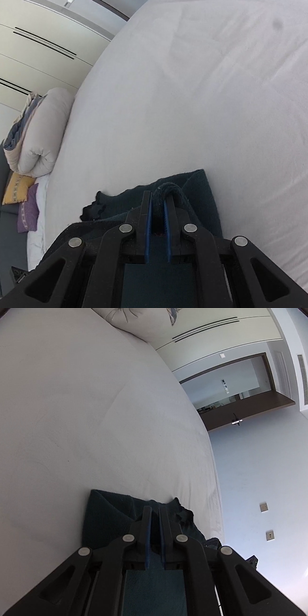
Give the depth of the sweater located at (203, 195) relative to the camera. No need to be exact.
From where the picture was taken, the sweater located at (203, 195) is about 16 cm away.
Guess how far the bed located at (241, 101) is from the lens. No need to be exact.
Seen from the camera, the bed located at (241, 101) lies at a depth of 16 cm.
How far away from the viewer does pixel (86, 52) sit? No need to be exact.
Measured from the camera, pixel (86, 52) is 180 cm away.
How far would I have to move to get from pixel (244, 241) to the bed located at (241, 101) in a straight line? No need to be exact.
The direct distance between pixel (244, 241) and the bed located at (241, 101) works out to 15 cm.
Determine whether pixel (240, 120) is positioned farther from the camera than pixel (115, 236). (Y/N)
Y.
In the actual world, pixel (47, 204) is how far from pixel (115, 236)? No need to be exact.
The estimated distance from pixel (115, 236) to pixel (47, 204) is 120 cm.
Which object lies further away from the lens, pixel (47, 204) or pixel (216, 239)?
Comparing pixel (47, 204) with pixel (216, 239), the object at greater depth is pixel (47, 204).
